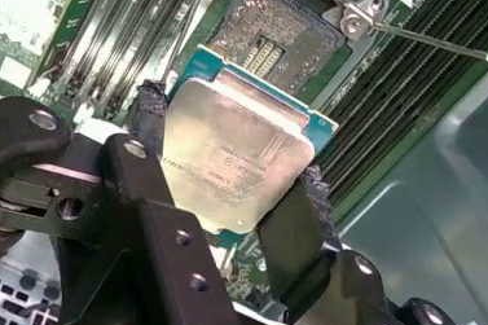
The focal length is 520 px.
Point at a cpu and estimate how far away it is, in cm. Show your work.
Pixel: (227, 183)
Opposite edges: (166, 113), (287, 190)
Apparent size = sqrt((287 - 166)^2 + (190 - 113)^2) = 143 px
Physical size: about 4.2 cm
Depth = focal length * physical size / apparent size = 520 * 4.2 / 143 = 15.3 cm
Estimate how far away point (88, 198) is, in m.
0.105
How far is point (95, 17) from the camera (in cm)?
22.4
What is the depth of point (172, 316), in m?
0.070
